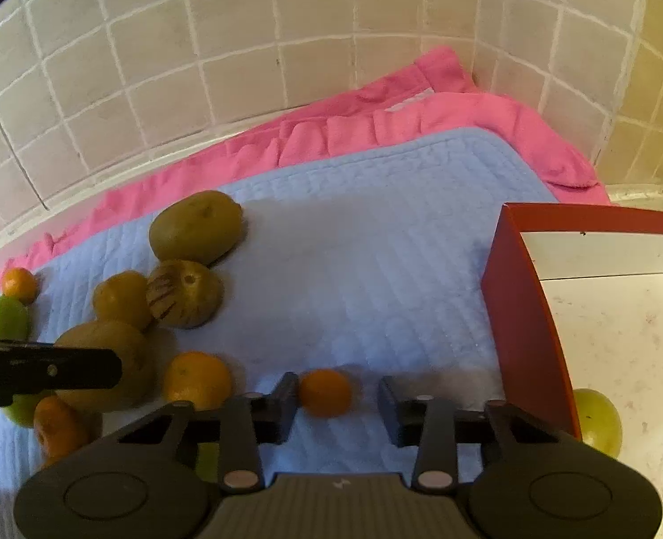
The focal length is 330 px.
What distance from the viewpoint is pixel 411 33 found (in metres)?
0.28

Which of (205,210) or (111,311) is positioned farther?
(205,210)

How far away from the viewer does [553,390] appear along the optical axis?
0.10 m

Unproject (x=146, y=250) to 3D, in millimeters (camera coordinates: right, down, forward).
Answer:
(-148, -18, 237)

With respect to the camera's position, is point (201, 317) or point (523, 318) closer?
point (523, 318)

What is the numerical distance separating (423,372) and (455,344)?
0.03 m

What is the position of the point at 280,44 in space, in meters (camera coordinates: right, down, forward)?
(-0.049, -0.214, 0.259)

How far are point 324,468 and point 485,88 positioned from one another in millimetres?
394

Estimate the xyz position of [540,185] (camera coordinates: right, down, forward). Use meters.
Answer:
(0.170, -0.073, 0.228)

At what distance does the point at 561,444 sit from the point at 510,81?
0.35 m

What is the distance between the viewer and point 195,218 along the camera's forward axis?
0.655 ft

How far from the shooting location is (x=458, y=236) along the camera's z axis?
8.76 inches

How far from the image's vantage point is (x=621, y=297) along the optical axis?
0.17 metres

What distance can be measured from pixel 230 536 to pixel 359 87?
36.7 cm

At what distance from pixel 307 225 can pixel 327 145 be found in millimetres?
101

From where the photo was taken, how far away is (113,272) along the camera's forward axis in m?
0.23

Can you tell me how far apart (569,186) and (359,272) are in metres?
0.19

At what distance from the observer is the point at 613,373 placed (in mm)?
141

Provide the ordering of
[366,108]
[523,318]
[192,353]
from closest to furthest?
[523,318] → [192,353] → [366,108]

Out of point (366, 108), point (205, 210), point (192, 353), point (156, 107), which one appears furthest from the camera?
point (366, 108)

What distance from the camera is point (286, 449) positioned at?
144 mm

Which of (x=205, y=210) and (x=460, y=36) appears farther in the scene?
(x=460, y=36)

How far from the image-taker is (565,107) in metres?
0.21
